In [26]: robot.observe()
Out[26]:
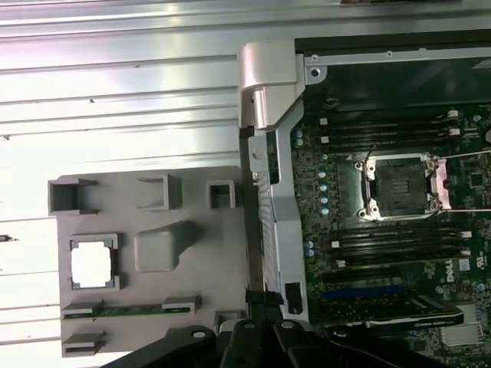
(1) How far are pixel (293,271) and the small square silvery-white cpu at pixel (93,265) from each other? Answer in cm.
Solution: 24.6 centimetres
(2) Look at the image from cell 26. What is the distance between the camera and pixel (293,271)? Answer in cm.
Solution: 19.3 centimetres
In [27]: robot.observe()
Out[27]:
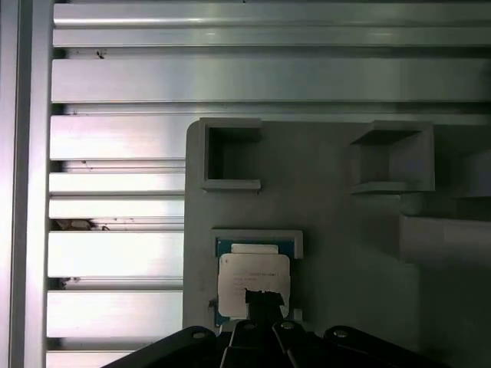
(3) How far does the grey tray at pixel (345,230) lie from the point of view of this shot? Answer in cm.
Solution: 19.7 centimetres
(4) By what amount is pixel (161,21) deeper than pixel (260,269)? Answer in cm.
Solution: 2.8 centimetres
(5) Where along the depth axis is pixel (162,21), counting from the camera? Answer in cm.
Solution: 21.0 centimetres
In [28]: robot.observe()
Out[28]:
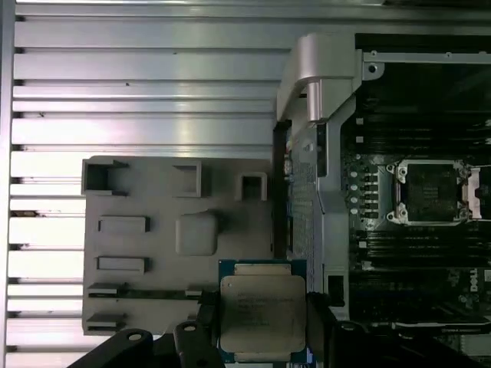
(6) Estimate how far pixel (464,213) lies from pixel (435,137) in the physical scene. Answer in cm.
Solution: 9.3 centimetres
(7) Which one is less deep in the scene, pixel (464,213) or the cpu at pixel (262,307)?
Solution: The cpu at pixel (262,307)
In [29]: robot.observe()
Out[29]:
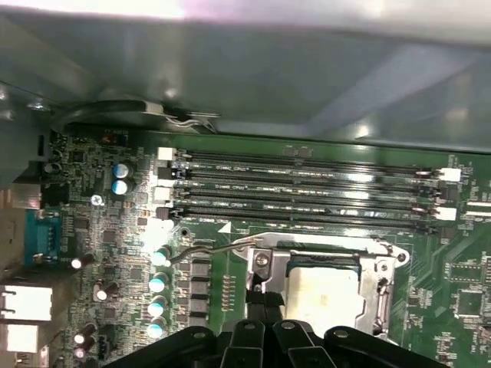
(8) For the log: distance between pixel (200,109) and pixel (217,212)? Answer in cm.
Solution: 6.4 centimetres
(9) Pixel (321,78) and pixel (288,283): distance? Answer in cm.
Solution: 12.4 centimetres
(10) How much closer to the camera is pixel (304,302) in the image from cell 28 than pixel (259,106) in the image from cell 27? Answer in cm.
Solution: 5.7 centimetres
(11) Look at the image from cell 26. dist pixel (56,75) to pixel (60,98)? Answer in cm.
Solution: 2.9 centimetres
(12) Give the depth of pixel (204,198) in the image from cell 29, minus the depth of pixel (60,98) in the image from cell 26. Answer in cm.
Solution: -19.0 centimetres
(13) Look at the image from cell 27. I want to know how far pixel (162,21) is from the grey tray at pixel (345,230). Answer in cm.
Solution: 19.0 centimetres
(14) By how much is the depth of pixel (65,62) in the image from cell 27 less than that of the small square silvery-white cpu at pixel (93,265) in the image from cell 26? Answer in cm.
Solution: 12.6 centimetres
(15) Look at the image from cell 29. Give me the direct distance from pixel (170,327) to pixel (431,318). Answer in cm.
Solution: 15.7 centimetres
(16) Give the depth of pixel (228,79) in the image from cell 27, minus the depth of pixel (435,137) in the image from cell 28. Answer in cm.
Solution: -13.9 centimetres
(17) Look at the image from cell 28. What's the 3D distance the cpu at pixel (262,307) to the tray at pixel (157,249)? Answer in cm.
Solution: 23.0 centimetres
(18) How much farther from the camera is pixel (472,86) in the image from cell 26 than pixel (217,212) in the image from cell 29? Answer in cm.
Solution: 11.9 centimetres
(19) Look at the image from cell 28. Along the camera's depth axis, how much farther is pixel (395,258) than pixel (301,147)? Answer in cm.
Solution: 7.9 centimetres
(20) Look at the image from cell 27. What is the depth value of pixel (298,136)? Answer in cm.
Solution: 20.0 centimetres
